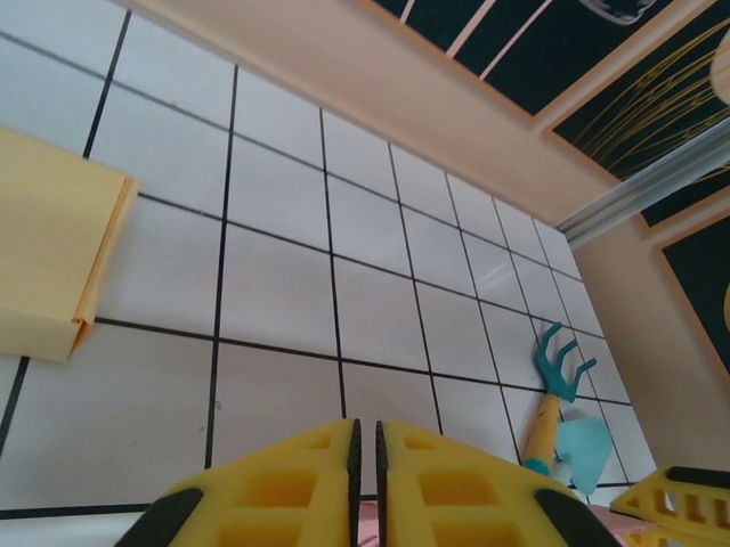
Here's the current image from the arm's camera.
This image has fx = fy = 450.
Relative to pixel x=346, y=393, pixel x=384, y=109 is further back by 0.223 meters.
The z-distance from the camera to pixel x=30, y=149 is 0.241 meters.
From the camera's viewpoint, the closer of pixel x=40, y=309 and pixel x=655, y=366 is pixel x=40, y=309.
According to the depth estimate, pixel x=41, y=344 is 0.224 meters from the camera.
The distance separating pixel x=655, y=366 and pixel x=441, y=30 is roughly 0.568 meters.
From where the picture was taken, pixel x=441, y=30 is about 0.486 meters away.
